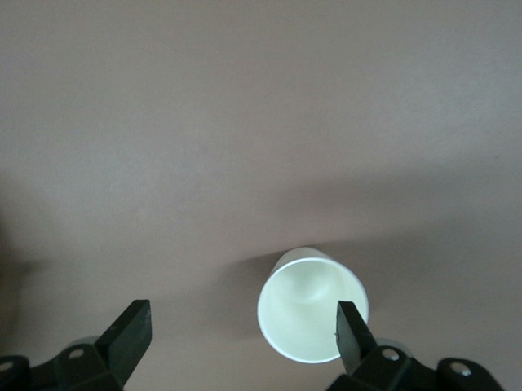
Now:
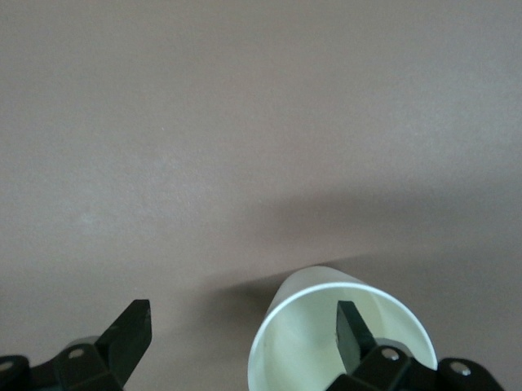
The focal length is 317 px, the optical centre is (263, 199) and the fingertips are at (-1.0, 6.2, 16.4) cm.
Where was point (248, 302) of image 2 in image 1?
[253, 272]
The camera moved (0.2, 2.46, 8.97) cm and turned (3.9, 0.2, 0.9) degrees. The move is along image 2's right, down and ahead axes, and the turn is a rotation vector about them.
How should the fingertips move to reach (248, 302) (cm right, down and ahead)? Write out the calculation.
Same point in image 1: (253, 272)
Lens distortion: small
Corrected for the turn = (253, 272) rotated by (-3.9, -0.2, -0.9) degrees = (253, 295)
Parallax in y = 295 - 302 = -7 px, too small to triangulate
Estimated depth ≈ 21.2 cm
Right of the camera = (x - centre x) × depth / focal length = (248 - 263) × 21.2 / 317 = -1.0 cm
Down from the camera = (y - centre y) × depth / focal length = (302 - 199) × 21.2 / 317 = 6.9 cm
From the fingertips = (right, down, depth) - fingertips = (-1.0, 6.9, 21.2) - (-1.0, 6.2, 16.4) = (0.0, 0.7, 4.8) cm
Would closing now pinch that exact spot? no
